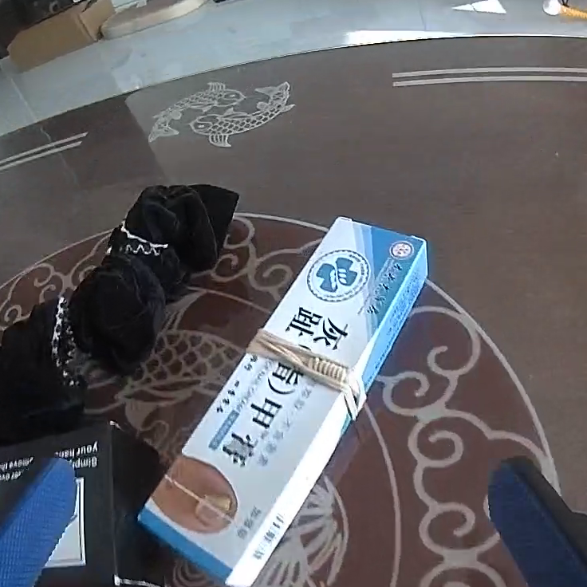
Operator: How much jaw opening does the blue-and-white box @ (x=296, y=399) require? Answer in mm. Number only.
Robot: 43
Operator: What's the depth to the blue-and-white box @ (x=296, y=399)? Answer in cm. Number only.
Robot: 15.7
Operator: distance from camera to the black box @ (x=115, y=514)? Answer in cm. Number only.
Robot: 14.0
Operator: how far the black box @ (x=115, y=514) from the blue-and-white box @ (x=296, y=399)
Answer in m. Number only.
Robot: 0.069
